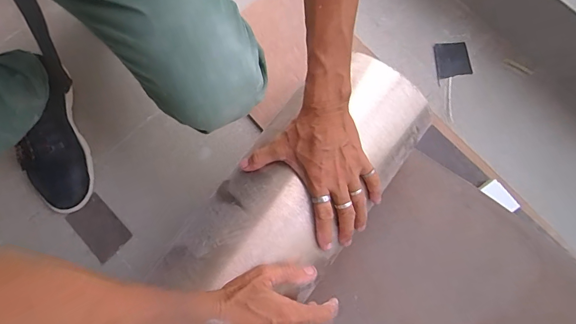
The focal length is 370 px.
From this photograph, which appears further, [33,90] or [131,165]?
[131,165]

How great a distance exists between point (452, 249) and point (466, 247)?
2.2cm

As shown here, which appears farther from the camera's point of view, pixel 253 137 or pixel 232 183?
pixel 253 137

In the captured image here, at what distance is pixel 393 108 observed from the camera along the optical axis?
481 mm

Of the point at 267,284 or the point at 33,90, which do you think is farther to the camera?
the point at 33,90

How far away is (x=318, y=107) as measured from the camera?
0.410 m

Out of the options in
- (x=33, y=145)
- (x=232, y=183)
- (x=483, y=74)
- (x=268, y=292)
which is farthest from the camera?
(x=483, y=74)

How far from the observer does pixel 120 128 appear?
1.991 feet

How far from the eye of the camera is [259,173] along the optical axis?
18.03 inches

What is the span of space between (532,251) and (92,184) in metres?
0.703

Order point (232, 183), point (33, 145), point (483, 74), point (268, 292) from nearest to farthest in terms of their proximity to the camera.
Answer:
1. point (268, 292)
2. point (232, 183)
3. point (33, 145)
4. point (483, 74)

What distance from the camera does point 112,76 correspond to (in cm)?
61.0

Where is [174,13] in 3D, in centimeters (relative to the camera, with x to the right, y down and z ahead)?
(-10.5, -13.6, 32.2)

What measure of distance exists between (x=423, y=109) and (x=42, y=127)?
1.875ft

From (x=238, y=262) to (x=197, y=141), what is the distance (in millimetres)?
264

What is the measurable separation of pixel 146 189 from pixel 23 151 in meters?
0.205

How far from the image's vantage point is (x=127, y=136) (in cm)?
60.7

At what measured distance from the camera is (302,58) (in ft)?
2.136

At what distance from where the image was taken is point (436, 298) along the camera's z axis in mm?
581

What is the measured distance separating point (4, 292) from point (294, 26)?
57.9 cm

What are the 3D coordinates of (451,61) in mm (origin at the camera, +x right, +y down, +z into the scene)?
(295, -186, 699)

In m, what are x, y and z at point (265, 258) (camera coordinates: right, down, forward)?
(-0.028, 0.111, 0.427)

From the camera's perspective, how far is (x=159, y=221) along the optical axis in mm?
581
